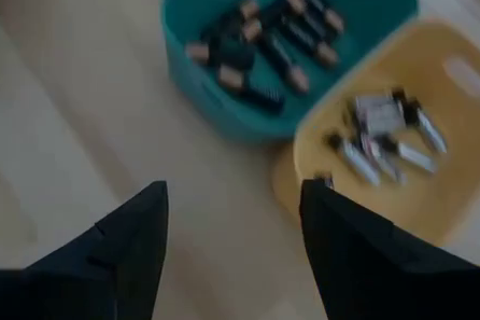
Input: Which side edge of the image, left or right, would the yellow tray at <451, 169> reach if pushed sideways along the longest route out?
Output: left
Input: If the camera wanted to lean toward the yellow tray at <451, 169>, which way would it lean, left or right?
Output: right
